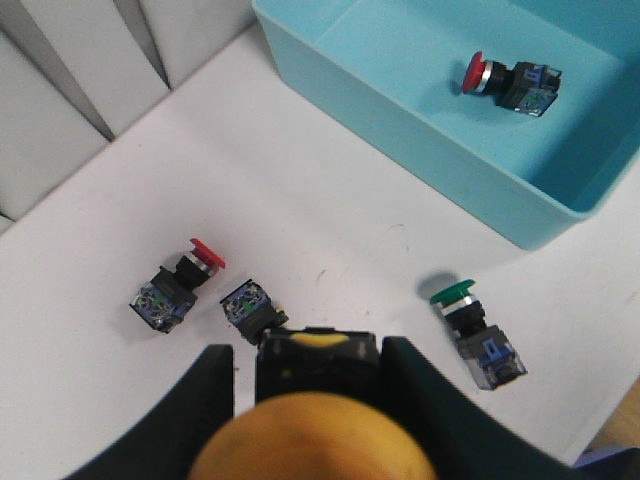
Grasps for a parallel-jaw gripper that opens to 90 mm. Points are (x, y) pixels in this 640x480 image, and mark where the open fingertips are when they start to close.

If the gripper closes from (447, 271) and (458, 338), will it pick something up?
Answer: No

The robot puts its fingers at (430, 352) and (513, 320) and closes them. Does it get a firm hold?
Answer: Yes

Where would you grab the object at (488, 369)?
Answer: [[441, 352], [501, 322]]

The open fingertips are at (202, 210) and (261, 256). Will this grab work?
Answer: No

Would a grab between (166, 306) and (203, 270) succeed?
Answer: No

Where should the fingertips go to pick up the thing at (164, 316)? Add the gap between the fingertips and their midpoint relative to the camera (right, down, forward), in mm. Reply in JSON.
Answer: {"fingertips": [[144, 326], [224, 252]], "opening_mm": 87, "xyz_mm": [-113, 59, 412]}

